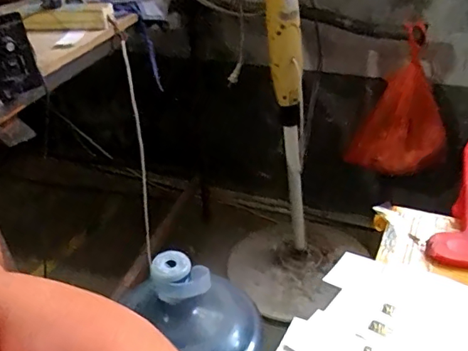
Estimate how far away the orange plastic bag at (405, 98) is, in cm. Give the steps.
Edge pixels: (425, 23), (357, 165)
Real span ≈ 37.1 cm
Span in the image = √((425 − 357)² + (165 − 23)²) = 157 px
Focal length ≈ 480 px
Distance = focal length × real span ÷ span in the image = 480 × 37.1 ÷ 157 = 113.4 cm
